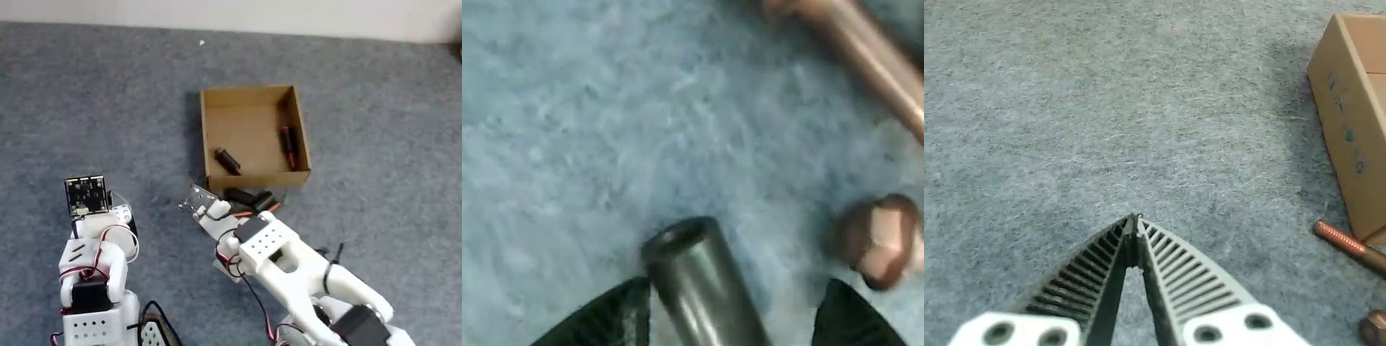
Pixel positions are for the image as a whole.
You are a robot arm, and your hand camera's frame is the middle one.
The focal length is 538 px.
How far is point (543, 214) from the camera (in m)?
0.117
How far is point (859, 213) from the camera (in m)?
0.112
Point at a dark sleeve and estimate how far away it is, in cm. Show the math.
Location: (708, 302)
Opposite edges: (673, 322), (747, 288)
Span in the image = √((747 − 673)² + (322 − 288)²) = 81 px
Actual span ≈ 1.7 cm
Depth = focal length × actual span / span in the image = 538 × 1.7 / 81 = 11.3 cm
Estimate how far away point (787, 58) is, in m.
0.107
